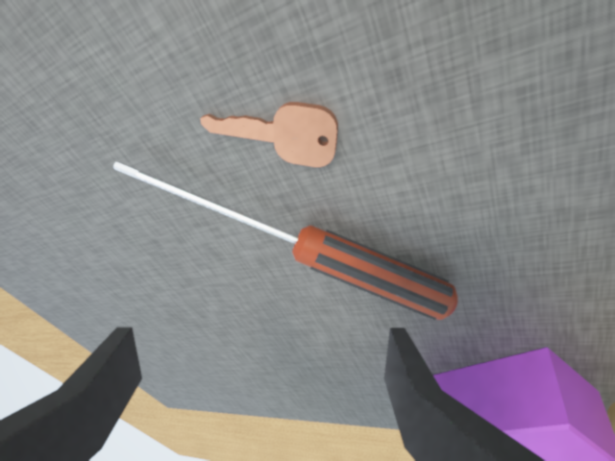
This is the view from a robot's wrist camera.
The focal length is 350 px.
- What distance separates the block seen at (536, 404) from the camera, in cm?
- The block seen at (536, 404) sits about 15.9 centimetres away.
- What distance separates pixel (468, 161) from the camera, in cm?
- Pixel (468, 161) sits about 11.8 centimetres away.
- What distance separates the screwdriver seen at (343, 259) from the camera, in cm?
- The screwdriver seen at (343, 259) sits about 14.3 centimetres away.
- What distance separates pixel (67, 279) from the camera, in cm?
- Pixel (67, 279) sits about 24.6 centimetres away.
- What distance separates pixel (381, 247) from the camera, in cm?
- Pixel (381, 247) sits about 15.4 centimetres away.
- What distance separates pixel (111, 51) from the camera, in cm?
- Pixel (111, 51) sits about 12.2 centimetres away.
